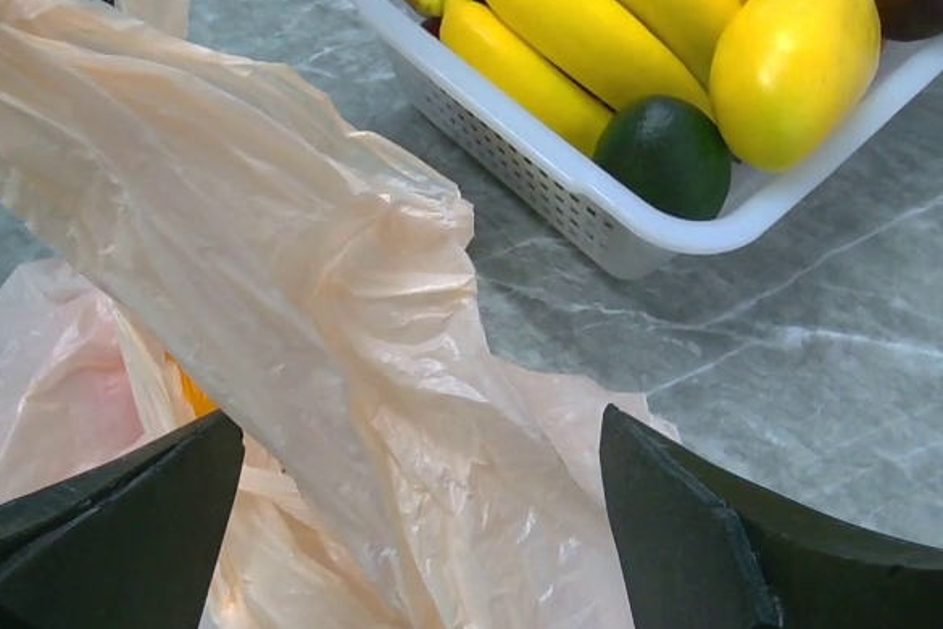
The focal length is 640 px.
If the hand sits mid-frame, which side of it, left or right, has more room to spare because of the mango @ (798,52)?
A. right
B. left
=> B
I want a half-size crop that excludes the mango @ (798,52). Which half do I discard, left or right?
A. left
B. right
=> B
